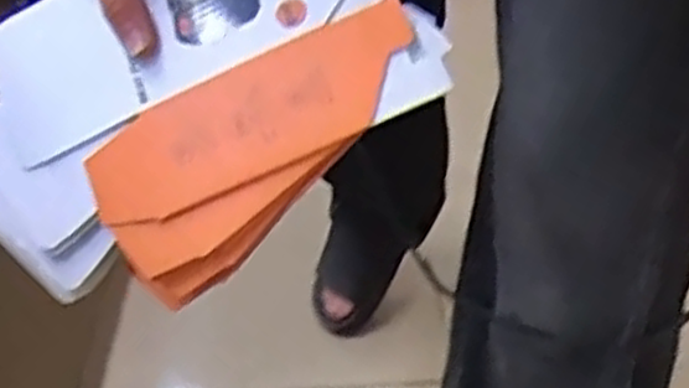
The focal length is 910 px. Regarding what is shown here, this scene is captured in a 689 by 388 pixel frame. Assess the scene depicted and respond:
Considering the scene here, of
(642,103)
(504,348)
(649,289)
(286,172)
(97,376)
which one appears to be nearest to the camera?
(286,172)

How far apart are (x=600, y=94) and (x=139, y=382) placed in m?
0.84

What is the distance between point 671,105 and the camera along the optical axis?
50.6 cm

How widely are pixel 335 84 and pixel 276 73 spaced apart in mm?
31

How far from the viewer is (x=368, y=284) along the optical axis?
1224 mm

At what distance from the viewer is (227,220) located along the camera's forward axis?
1.478 ft

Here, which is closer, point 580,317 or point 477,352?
point 580,317

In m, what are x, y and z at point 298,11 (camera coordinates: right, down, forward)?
(-0.024, -0.094, 0.468)

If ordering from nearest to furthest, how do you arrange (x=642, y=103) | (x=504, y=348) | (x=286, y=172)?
1. (x=286, y=172)
2. (x=642, y=103)
3. (x=504, y=348)

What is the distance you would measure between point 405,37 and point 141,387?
841mm

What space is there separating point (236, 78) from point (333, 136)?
0.06m

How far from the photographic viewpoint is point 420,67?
1.475 ft

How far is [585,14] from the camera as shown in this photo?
1.615ft

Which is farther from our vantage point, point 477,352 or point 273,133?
point 477,352

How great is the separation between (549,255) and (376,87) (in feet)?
0.64

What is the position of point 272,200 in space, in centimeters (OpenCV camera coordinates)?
(-3.7, 0.3, 45.5)

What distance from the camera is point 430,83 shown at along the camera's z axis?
45.0 centimetres

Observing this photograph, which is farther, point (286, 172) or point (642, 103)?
point (642, 103)

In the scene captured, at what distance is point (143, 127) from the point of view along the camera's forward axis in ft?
1.54

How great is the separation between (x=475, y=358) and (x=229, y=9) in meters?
0.37

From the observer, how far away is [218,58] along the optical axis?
466 mm

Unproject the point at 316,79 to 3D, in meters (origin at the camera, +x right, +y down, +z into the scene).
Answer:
(-0.014, -0.057, 0.455)

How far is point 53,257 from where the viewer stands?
0.48m
